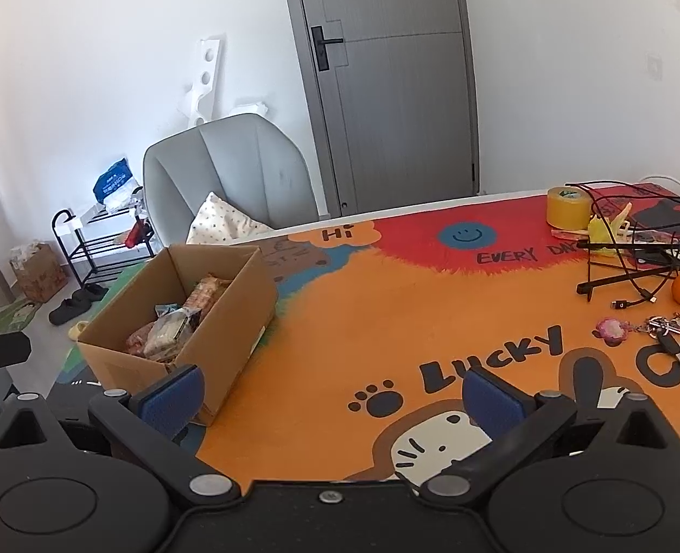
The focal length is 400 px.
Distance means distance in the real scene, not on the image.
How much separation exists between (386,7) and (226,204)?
136.5 cm

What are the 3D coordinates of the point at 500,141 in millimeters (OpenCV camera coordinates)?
(757, -631, 1731)

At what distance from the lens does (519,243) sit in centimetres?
58.0

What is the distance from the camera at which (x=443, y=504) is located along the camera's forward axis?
0.173ft

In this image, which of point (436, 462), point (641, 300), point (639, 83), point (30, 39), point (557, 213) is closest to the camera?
point (436, 462)

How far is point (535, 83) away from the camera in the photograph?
1233 millimetres

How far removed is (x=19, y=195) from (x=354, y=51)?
2282 millimetres

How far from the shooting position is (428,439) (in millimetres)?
339

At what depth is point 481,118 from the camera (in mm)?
1882

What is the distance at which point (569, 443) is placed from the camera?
2.99 inches

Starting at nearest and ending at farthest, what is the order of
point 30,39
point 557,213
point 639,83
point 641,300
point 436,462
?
point 436,462
point 641,300
point 557,213
point 639,83
point 30,39

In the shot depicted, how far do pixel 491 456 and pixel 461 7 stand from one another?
2.174 metres

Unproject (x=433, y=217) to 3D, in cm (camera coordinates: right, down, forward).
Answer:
(16.3, -10.2, 68.8)

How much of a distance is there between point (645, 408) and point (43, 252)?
2896 mm

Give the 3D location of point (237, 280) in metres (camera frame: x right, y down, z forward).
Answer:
(-0.110, 0.004, 0.427)

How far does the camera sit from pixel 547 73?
112.8cm

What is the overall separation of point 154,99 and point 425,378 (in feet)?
6.727

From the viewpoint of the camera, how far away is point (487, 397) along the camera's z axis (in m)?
0.109

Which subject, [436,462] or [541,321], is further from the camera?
[541,321]

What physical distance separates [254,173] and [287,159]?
0.346 feet

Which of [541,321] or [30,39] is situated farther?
[30,39]

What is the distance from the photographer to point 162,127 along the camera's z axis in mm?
1911
